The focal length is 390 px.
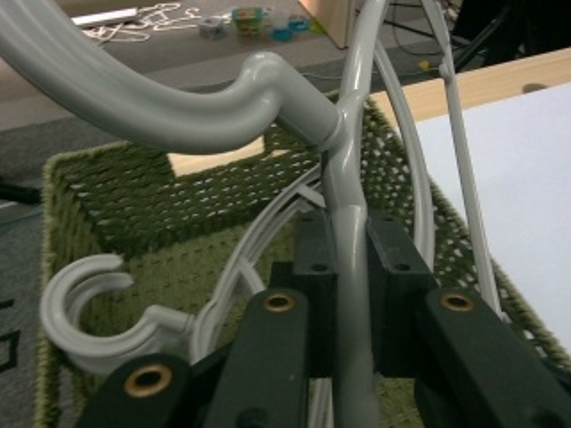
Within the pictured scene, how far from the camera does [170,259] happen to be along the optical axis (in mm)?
369

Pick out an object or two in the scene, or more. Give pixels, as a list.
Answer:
- grey plastic hanger (204, 107)

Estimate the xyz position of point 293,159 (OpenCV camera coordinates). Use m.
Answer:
(0.009, -0.052, 0.374)

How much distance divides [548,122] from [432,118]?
15.3cm

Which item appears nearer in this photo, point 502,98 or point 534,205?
point 534,205

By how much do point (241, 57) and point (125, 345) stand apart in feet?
6.074

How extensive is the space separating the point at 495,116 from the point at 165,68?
65.73 inches

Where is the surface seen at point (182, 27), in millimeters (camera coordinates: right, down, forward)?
(-534, -980, 2068)

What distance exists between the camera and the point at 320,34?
6.563 feet

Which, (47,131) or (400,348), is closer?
(400,348)

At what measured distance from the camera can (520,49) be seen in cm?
147.3

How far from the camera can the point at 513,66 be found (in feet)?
1.938

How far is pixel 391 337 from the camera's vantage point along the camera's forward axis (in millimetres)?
78

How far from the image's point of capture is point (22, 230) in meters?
1.252

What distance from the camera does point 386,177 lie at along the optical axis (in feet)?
1.076

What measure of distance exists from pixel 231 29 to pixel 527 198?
6.498 feet

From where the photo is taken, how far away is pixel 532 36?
4.455 ft

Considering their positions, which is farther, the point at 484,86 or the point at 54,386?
the point at 484,86
